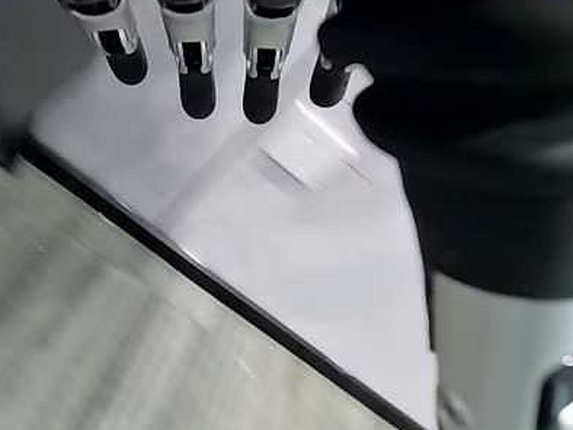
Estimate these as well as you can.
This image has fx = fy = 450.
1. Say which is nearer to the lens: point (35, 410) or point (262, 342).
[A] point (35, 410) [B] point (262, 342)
A
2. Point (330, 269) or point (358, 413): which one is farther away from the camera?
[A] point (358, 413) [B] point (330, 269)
A
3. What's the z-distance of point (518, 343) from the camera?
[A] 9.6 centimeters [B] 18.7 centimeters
A
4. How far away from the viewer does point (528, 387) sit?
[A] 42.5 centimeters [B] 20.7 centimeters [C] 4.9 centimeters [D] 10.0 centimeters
D
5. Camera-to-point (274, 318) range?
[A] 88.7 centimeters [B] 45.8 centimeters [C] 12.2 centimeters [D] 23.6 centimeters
A
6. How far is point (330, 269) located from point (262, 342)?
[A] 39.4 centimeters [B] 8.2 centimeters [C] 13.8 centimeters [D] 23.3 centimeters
D
